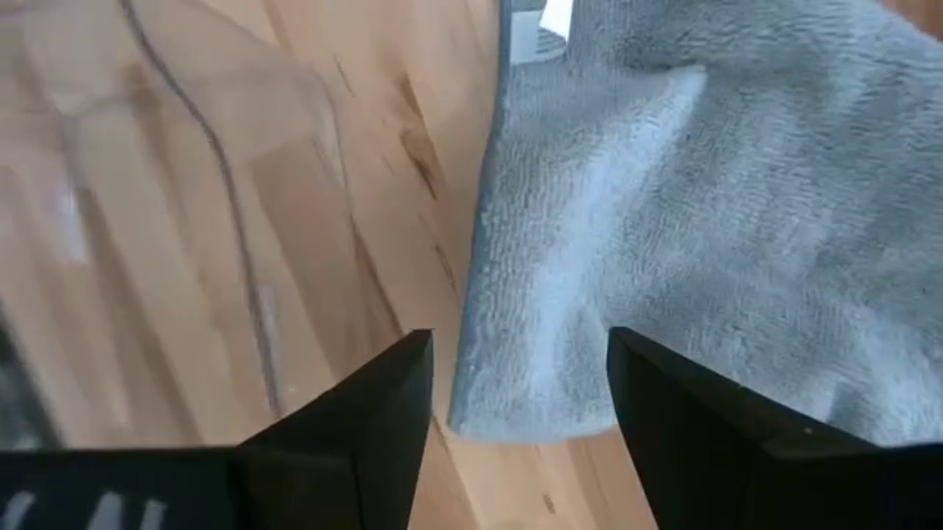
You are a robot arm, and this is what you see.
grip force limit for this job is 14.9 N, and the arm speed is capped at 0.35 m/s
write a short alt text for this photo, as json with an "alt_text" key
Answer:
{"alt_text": "a black gripper reaching toward a grey cloth on a wooden surface, with a clear plastic item to the left"}
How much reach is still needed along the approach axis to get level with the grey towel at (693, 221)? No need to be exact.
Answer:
84 mm
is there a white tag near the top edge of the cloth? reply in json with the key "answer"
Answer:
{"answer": "yes"}
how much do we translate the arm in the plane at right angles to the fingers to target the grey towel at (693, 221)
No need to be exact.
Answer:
right 72 mm, then up 7 mm
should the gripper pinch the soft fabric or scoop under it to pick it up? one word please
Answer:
pinch
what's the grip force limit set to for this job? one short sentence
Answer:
the grip force limit is 14.9 N.
